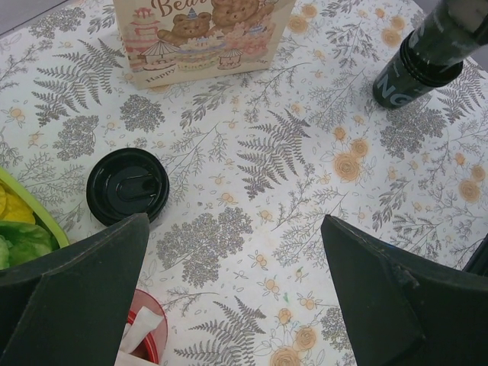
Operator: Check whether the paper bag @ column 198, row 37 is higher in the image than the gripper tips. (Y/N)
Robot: Y
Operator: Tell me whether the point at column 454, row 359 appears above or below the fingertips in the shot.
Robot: below
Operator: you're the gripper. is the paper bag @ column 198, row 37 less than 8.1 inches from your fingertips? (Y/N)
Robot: N
